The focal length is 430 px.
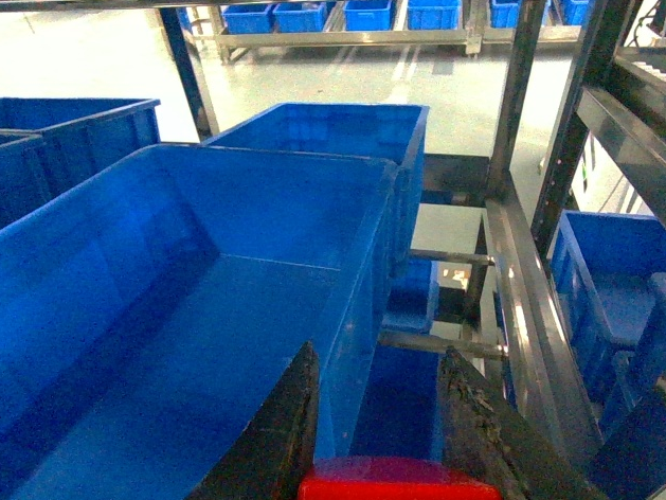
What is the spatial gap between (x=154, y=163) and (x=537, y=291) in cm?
52.3

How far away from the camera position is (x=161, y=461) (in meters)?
0.36

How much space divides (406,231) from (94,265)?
38.3 centimetres

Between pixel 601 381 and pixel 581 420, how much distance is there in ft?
1.67

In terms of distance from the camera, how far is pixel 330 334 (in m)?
0.26

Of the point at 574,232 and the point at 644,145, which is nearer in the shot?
the point at 644,145

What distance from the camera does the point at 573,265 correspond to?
953mm

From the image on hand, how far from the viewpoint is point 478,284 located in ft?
3.61

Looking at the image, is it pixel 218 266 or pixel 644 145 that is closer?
pixel 644 145

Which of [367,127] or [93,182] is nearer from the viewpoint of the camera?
[93,182]

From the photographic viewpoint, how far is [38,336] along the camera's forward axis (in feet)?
1.36

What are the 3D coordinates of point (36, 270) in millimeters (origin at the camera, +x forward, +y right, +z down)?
(404, -282, 20)

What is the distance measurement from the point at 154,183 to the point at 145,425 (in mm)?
298

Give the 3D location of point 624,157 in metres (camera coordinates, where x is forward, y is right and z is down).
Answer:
(0.521, 0.362, -0.116)

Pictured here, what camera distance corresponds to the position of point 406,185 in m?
0.52

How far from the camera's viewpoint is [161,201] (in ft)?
1.85

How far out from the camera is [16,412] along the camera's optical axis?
1.310 feet

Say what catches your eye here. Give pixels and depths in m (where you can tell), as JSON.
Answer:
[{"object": "large dark blue crate", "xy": [207, 272], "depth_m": 0.581}, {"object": "red block", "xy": [401, 483]}]
